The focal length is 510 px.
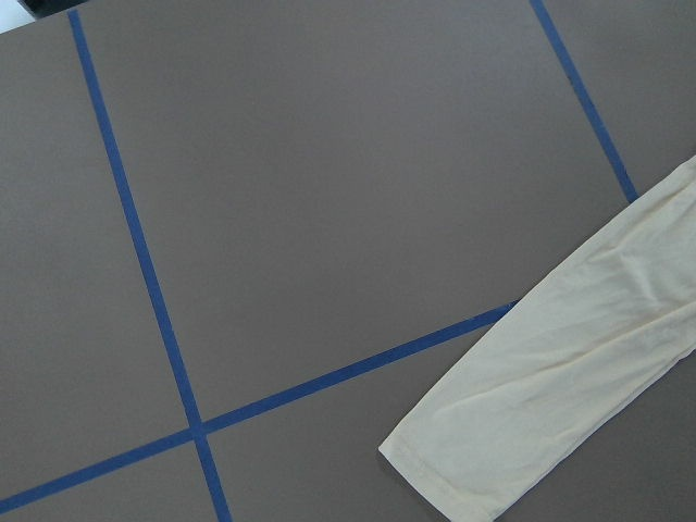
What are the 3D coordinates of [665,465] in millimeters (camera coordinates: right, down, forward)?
(242, 155, 385)

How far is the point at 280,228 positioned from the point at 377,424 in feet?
0.584

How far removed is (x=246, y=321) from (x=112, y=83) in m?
0.250

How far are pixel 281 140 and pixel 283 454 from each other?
0.260m

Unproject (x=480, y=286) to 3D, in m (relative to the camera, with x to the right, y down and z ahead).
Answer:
(0.108, 0.018, 0.414)

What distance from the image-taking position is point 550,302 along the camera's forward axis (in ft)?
1.339

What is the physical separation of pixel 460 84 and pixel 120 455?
41.9 centimetres

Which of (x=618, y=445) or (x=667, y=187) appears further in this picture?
(x=667, y=187)

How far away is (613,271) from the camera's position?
1.347ft

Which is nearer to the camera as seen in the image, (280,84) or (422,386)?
(422,386)

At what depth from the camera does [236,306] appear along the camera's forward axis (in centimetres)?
41.6

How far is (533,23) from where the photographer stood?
17.89 inches

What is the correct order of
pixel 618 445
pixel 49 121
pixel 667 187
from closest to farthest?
pixel 618 445
pixel 667 187
pixel 49 121

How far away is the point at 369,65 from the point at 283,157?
11.4 centimetres

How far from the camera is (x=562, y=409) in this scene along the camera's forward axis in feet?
1.288

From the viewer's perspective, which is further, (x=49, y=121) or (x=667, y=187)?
(x=49, y=121)

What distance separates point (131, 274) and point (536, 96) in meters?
0.380

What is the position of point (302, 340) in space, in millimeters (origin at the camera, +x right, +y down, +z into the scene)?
(-37, 62, 410)

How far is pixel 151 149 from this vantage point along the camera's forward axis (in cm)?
44.3

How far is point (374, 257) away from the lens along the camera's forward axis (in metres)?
0.420

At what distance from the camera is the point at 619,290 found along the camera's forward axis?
0.408 meters

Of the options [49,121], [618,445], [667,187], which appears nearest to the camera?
[618,445]

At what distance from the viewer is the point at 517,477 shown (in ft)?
1.264
